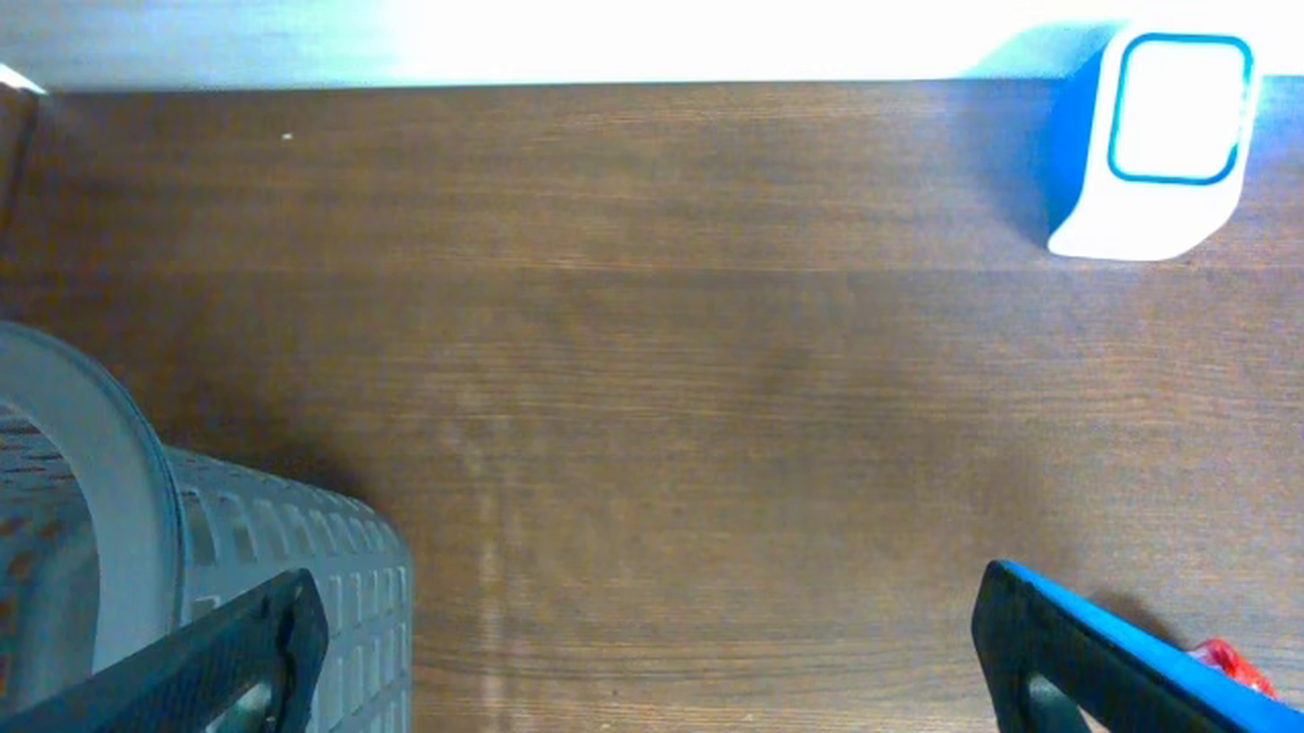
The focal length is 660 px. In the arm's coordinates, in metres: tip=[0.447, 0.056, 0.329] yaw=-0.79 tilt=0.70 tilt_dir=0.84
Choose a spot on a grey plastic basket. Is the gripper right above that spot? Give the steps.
Grey plastic basket: pixel (147, 528)
Where the gripper would land: (676, 547)
Error right in the image ≈ -0.132 m
Error up in the image ≈ 0.009 m
Image right, in the arm's axes = (cos(yaw), sin(yaw)) = (cos(-0.79), sin(-0.79)) = (0.704, -0.710)
Image up, in the arm's axes = (-sin(yaw), cos(yaw)) = (0.710, 0.704)
Move = error right × image right + error up × image up = -0.132 × (0.704, -0.710) + 0.009 × (0.710, 0.704) = (-0.087, 0.100) m
Goal = tip + move = (0.447, 0.056) + (-0.087, 0.100) = (0.360, 0.156) m
Distance to move = √((-0.087)² + 0.100²) = 0.133 m
Lined up (within 0.02 m)? 0.133 ≥ 0.02, so no
